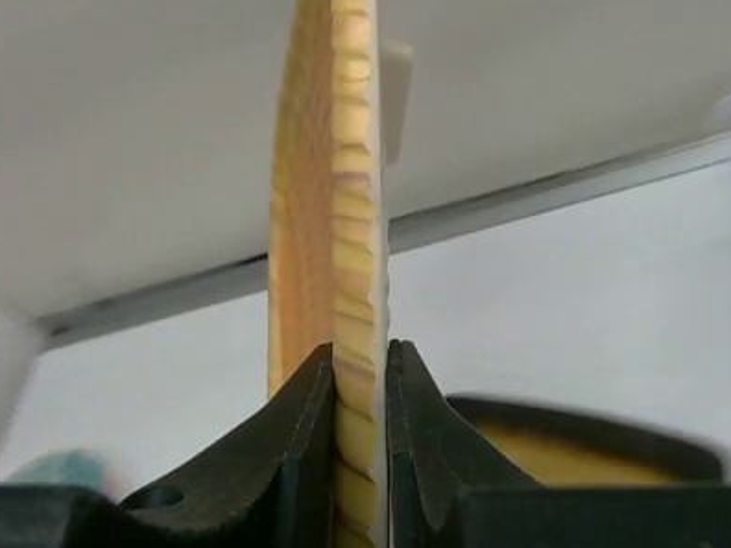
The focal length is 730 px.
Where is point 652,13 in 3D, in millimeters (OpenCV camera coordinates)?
(197, -178, 488)

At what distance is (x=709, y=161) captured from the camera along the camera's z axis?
0.53m

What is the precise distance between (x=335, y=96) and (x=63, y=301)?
2.352ft

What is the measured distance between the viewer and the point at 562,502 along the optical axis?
1.31 inches

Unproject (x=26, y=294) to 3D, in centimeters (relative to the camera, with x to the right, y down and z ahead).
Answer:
(-35.7, 2.1, 77.9)

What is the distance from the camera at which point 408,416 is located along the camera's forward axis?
0.333 feet

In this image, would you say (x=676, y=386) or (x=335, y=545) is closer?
(x=335, y=545)

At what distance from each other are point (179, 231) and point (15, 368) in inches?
11.03

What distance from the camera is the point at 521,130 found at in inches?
22.51

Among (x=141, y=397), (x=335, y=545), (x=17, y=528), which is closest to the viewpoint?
(x=17, y=528)

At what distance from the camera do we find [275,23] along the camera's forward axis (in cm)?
51.6

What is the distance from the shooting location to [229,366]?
649 millimetres

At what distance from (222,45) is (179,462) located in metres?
0.34

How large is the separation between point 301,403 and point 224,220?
22.98 inches

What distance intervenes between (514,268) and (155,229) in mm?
339

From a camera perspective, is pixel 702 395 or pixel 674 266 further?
pixel 674 266

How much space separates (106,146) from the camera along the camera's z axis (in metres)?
0.61

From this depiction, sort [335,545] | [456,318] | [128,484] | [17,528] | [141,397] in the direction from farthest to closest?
[141,397], [128,484], [456,318], [335,545], [17,528]

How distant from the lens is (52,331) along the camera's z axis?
82.1 centimetres

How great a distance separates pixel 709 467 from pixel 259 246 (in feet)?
1.44

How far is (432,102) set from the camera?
1.836ft

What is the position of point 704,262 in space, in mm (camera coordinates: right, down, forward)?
(230, -8, 485)

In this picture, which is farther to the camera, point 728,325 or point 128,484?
point 128,484
